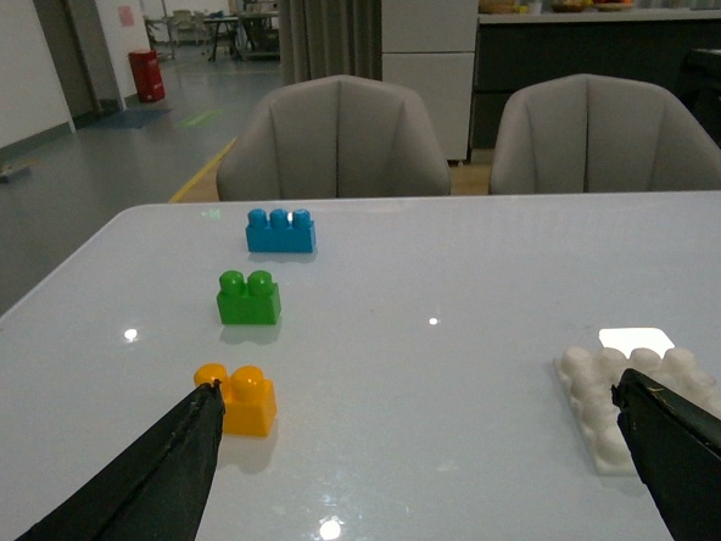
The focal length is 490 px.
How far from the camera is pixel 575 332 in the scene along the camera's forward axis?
0.530 meters

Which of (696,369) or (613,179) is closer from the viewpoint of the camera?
(696,369)

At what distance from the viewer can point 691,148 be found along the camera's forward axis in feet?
3.100

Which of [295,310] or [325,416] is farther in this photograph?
[295,310]

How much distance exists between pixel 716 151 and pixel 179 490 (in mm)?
1166

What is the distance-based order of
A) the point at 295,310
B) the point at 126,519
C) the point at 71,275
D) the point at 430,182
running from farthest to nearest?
the point at 430,182 → the point at 71,275 → the point at 295,310 → the point at 126,519

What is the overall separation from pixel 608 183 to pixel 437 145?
35.7 centimetres

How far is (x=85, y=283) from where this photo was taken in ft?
2.161

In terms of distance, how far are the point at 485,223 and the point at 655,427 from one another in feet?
2.443

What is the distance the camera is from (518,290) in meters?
0.612

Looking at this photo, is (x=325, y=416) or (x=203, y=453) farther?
(x=325, y=416)

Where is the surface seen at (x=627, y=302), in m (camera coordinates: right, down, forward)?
(0.320, 0.039, 0.577)

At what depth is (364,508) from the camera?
1.157 ft

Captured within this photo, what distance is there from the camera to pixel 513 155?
957 mm

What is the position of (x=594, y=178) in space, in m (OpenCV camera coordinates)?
(0.479, -0.188, 0.987)

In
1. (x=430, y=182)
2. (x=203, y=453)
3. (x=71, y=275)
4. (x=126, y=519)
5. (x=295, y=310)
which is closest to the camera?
(x=126, y=519)

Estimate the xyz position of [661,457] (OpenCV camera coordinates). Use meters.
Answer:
(0.054, 0.033, 0.086)

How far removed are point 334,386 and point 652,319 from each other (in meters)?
0.368

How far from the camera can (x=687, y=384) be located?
0.410m

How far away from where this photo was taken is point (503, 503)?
0.353 m

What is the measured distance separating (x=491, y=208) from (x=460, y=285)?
0.944 feet

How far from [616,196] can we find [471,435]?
68.7 cm

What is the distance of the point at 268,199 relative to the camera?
3.405ft
